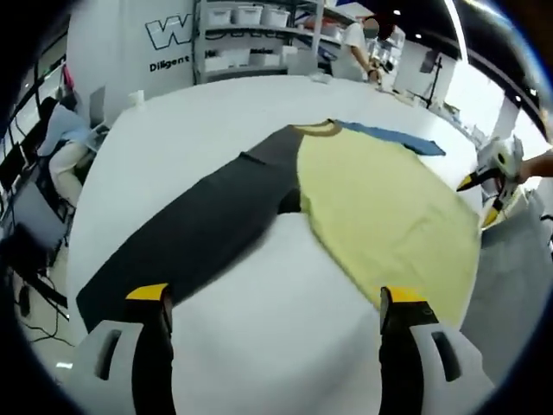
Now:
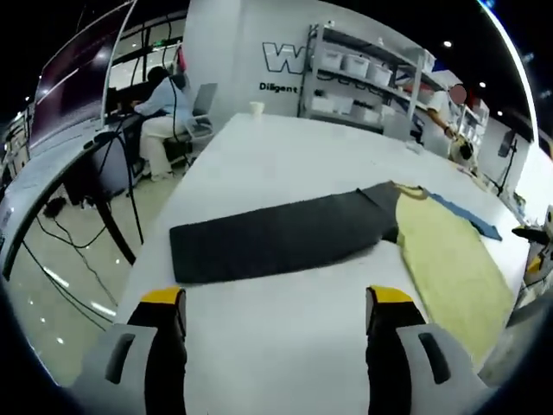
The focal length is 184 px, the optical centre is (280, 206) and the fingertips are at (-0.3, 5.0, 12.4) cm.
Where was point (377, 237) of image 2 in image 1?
[270, 213]
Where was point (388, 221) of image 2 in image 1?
[285, 183]
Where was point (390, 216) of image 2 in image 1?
[288, 174]
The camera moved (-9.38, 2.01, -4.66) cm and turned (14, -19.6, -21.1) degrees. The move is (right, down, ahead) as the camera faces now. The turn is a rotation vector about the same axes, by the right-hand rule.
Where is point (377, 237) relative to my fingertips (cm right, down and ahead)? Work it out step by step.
Match in image 1: (270, 213)
Lens distortion: too large to triangulate
Depth ≈ 22.7 cm
Right of the camera ≈ 13.5 cm
Down from the camera ≈ 4.2 cm
From the fingertips = (right, down, depth) − fingertips = (13.5, 4.2, 22.7) − (-0.3, 5.0, 12.4) = (13.8, -0.8, 10.3) cm
Would the fingertips close on that exact spot? no
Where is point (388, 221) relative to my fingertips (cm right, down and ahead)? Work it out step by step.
Match in image 1: (285, 183)
Lens distortion: too large to triangulate
Depth ≈ 25.8 cm
Right of the camera ≈ 17.4 cm
Down from the camera ≈ 2.4 cm
From the fingertips = (right, down, depth) − fingertips = (17.4, 2.4, 25.8) − (-0.3, 5.0, 12.4) = (17.7, -2.6, 13.4) cm
Would the fingertips close on that exact spot? no
